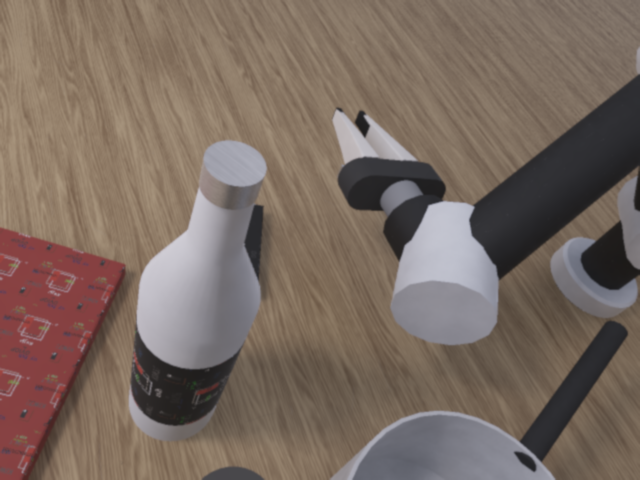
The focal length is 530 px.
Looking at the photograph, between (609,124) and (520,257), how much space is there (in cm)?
14.5

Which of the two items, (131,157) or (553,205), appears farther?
(131,157)

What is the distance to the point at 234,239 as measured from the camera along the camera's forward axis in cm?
27.8

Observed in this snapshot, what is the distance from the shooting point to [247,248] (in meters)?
0.574

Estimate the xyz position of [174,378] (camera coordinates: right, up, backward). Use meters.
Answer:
(-0.097, -0.092, -0.354)

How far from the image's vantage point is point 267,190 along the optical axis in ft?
2.185

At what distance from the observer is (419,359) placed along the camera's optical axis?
58.3cm

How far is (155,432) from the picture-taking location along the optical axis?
440 millimetres

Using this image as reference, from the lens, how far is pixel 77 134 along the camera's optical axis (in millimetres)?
626

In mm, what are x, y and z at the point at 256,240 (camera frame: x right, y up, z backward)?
(-70, -1, -585)

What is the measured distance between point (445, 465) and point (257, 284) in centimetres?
28.0

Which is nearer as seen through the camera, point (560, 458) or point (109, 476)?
point (109, 476)

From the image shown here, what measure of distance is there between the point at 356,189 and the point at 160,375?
262 millimetres

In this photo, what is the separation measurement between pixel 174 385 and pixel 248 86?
1.737ft

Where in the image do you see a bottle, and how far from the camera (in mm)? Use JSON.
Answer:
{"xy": [198, 301], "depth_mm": 300}

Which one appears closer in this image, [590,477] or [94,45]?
[590,477]

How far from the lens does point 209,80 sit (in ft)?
2.497

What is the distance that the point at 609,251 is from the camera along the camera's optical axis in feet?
2.207
